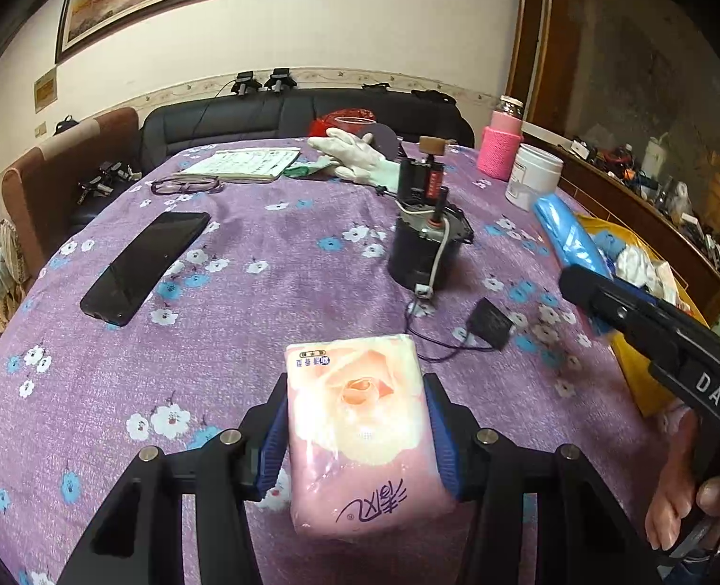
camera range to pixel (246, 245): 0.268 m
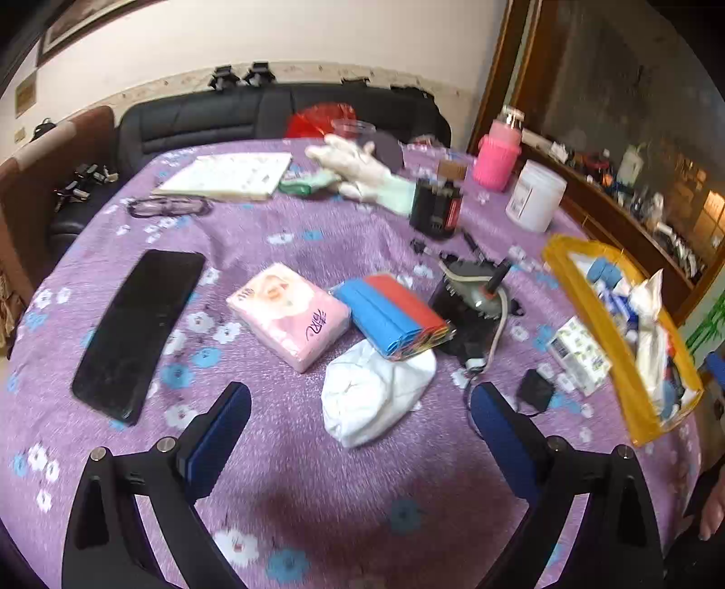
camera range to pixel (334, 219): 0.307 m
